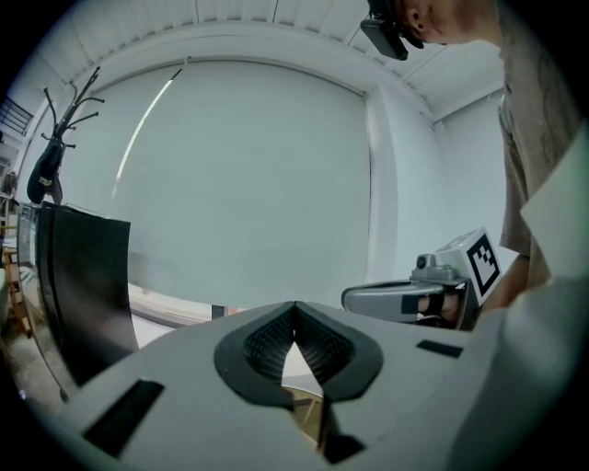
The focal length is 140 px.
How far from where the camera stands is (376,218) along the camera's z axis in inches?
35.08

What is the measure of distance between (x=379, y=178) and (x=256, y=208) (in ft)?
2.921

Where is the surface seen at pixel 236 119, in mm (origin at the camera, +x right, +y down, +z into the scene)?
(-371, -742, 700)

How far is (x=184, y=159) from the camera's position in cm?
62.2

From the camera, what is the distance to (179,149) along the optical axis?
0.611m

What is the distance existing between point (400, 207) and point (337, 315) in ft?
2.963

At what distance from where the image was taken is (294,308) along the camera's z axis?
0.099m

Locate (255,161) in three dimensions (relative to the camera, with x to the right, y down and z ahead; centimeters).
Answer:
(-22.6, -42.0, 72.6)

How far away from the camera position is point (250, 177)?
0.719 metres

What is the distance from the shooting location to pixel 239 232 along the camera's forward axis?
2.284ft

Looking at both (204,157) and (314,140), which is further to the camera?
(314,140)

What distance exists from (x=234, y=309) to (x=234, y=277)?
0.384 metres

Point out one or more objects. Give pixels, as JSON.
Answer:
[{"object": "black panel", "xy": [83, 285]}, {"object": "coat stand", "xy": [55, 138]}]

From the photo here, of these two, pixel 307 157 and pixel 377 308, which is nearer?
pixel 377 308

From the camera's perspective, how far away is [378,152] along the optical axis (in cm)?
89.5

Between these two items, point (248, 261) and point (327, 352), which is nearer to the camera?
point (327, 352)

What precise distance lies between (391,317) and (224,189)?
31.90 inches

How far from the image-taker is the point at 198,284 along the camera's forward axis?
0.629 metres
